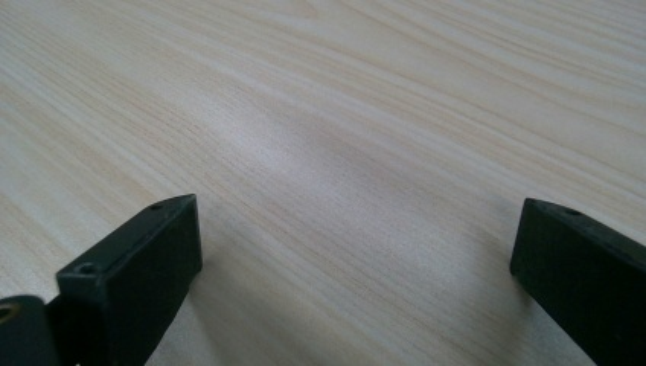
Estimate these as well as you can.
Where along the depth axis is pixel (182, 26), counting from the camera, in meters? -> Looks like 0.146 meters.
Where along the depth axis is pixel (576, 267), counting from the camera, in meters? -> Looks like 0.066 meters.
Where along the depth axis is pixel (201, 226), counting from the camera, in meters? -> Looks like 0.103 meters.
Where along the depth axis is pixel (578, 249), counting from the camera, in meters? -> Looks like 0.065 meters.
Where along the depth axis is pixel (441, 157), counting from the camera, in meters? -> Looks like 0.115 meters.
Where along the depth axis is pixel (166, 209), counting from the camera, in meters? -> Looks like 0.071 meters.
